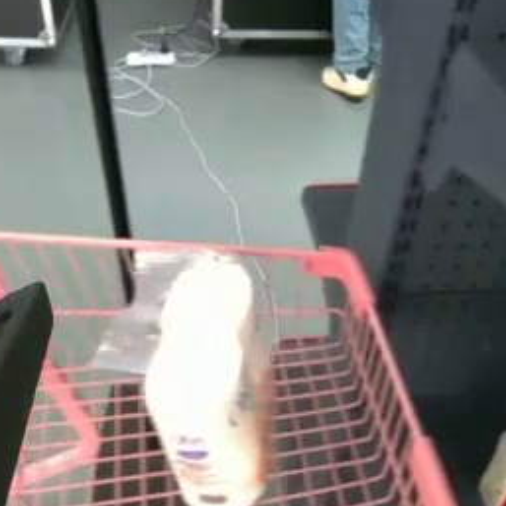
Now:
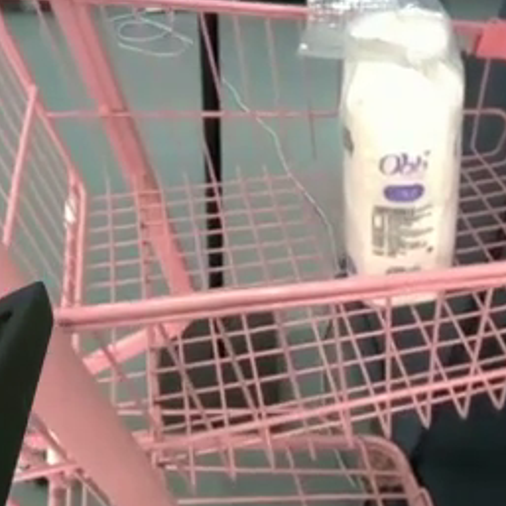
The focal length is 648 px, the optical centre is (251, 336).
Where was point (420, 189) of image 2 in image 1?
[205, 453]
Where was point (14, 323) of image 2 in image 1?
on the gripper
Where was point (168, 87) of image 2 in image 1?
[138, 148]
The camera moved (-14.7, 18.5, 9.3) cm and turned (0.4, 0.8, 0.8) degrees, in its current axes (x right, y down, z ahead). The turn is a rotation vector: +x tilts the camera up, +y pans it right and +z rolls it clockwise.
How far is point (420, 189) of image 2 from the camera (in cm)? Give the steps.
In image 1: (205, 453)
Lens distortion: small
Without the rotation = (205, 453) rotated by (-0.4, -0.8, -0.8) degrees = (198, 459)
Disparity in y = 459 − 189 = 270 px
Pixels from centre = 459 − 336 = 123 px
Depth = (focal length × move down − pixels from centre × move ahead) / disparity = (648 × 18.5 − 123 × 9.3) / 270 = (11988 − 1143.9) / 270 = 10844.1 / 270 = 40.2 cm
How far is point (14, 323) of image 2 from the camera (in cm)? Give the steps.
In image 1: it moves with the camera, so can't triangulate
Depth by eye ≈ 11.3 cm
